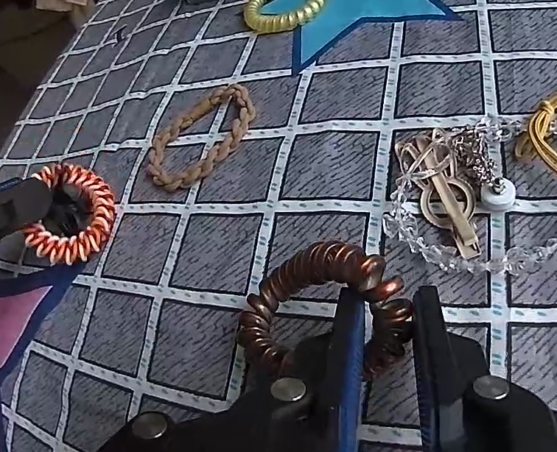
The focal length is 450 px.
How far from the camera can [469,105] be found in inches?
6.49

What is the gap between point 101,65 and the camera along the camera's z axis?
32.3cm

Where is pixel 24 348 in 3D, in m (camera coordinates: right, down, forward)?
(-0.136, 0.065, 0.205)

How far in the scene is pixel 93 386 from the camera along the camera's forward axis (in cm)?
17.5

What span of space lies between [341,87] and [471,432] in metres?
0.166

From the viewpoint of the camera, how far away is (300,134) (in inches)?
7.63

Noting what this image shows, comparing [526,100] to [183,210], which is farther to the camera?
[183,210]

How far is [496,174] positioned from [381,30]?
106 millimetres

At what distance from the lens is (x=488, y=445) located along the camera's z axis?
0.202 ft

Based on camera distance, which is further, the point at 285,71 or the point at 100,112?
the point at 100,112

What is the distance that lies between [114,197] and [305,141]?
0.347 feet

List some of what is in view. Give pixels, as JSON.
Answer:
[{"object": "brown spiral hair tie", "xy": [316, 305]}, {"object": "yellow spiral tie", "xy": [284, 3]}, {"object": "braided tan band", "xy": [202, 137]}]

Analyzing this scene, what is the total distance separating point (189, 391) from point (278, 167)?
0.096 meters

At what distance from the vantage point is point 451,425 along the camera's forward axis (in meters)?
0.065

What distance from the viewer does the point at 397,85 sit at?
186mm

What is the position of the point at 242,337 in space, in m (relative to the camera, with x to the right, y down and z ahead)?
(-0.013, 0.036, 0.143)

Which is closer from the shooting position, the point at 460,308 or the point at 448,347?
the point at 448,347

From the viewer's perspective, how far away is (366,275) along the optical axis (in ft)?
0.395
